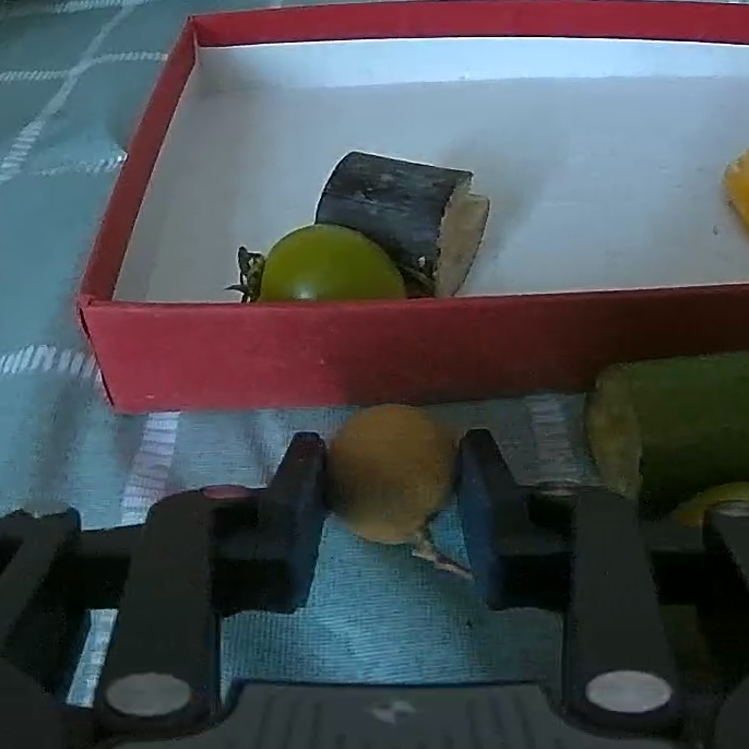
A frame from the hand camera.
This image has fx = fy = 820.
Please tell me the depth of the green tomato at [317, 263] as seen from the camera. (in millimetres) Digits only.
182
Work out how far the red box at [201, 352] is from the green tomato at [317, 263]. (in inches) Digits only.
1.3
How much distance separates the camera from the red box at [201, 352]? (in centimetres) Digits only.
17.7
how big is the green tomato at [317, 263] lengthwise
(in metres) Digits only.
0.029
